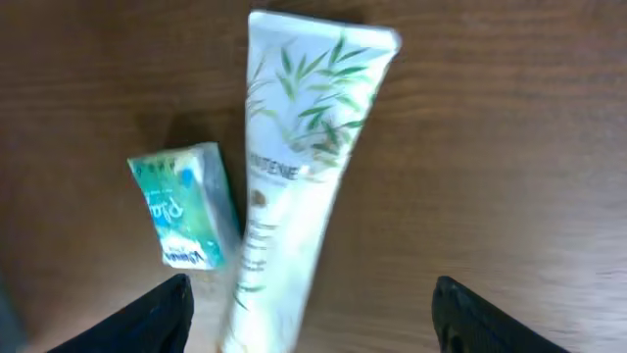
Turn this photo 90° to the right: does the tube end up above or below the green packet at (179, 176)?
Below
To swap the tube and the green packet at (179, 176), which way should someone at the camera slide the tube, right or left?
Left
